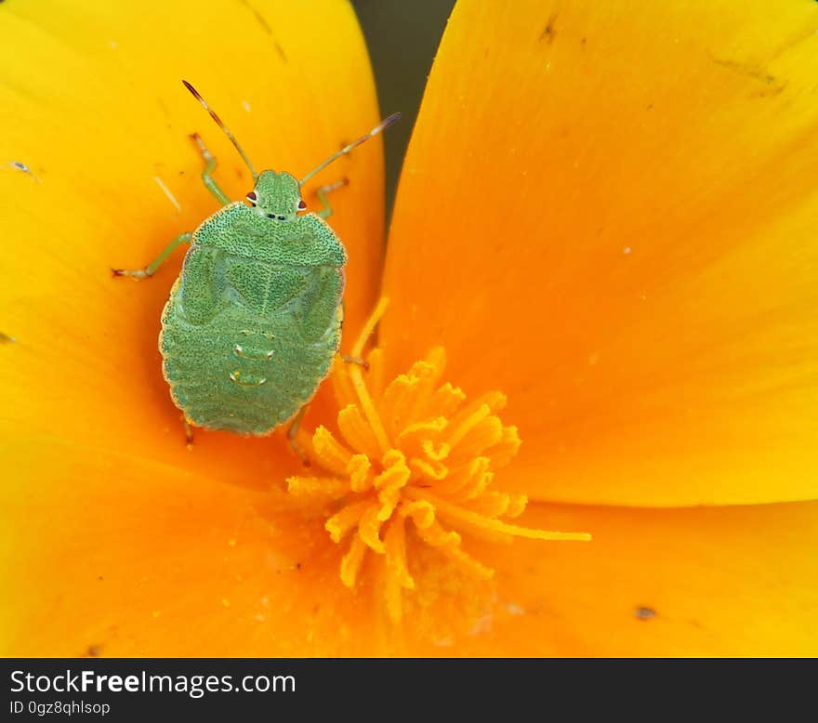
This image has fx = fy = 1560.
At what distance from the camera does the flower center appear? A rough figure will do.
2 inches
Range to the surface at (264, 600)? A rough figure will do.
2 inches
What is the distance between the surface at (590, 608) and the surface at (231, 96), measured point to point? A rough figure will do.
1 inch
